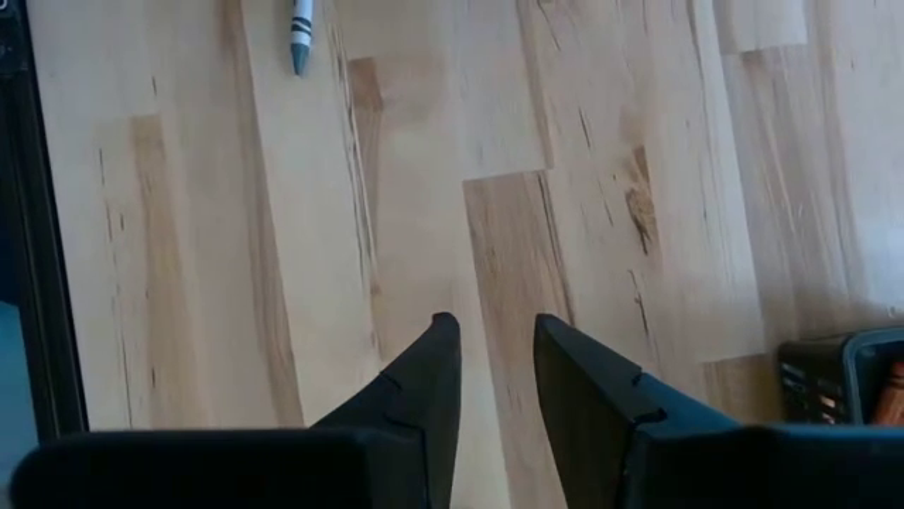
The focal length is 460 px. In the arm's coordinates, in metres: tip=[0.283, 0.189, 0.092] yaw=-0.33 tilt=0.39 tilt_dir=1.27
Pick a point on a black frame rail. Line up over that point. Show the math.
Black frame rail: pixel (28, 212)
Going straight down, the gripper lands at: (486, 302)
Error right in the image ≈ -0.208 m
Error up in the image ≈ 0.040 m
Image right, in the arm's axes = (cos(yaw), sin(yaw)) = (cos(-0.33), sin(-0.33)) = (0.946, -0.324)
Image up, in the arm's axes = (-sin(yaw), cos(yaw)) = (0.324, 0.946)
Move = error right × image right + error up × image up = -0.208 × (0.946, -0.324) + 0.040 × (0.324, 0.946) = (-0.184, 0.105) m
Goal = tip + move = (0.283, 0.189) + (-0.184, 0.105) = (0.099, 0.294) m
Length of the move = √((-0.184)² + 0.105²) = 0.212 m
Lined up before moving (within 0.02 m)? 0.212 ≥ 0.02, so no
